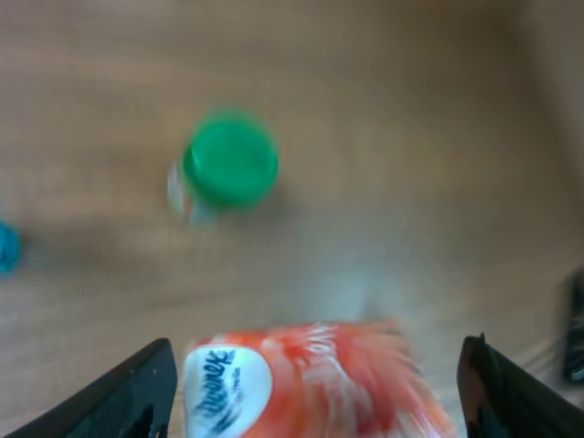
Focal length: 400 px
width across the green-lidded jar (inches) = 2.6
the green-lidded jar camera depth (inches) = 11.2
